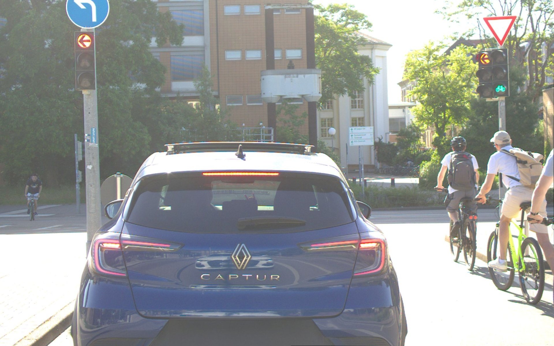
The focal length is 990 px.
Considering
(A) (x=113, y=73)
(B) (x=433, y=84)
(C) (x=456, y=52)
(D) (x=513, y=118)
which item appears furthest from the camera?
(B) (x=433, y=84)

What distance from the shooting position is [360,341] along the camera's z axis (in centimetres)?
492

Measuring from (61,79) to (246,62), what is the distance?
28.2 meters

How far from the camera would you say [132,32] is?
55.2 metres

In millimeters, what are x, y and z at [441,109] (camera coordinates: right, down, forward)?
(13455, -4850, 79792)

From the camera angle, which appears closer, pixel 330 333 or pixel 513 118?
pixel 330 333

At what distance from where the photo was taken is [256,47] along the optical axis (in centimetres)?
7952

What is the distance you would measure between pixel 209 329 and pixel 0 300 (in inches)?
218

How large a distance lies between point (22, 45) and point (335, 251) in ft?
159

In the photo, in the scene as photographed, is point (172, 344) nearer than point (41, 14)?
Yes

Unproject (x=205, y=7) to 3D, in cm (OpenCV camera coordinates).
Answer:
(-557, -1296, 7953)

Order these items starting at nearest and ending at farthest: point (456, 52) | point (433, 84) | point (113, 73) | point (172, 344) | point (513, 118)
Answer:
1. point (172, 344)
2. point (513, 118)
3. point (113, 73)
4. point (456, 52)
5. point (433, 84)

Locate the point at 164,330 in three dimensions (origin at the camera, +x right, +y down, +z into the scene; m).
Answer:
(-0.54, 0.78, 4.85)

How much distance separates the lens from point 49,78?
52828mm

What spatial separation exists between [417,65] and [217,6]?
1671 cm

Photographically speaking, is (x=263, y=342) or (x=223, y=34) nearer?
(x=263, y=342)

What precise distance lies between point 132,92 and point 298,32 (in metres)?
28.3

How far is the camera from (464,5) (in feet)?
229

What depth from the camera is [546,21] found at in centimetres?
6602

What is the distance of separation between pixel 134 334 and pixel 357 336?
1.10 m

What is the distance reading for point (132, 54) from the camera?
54.4 m

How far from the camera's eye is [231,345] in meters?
4.80

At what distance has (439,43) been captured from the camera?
71907mm
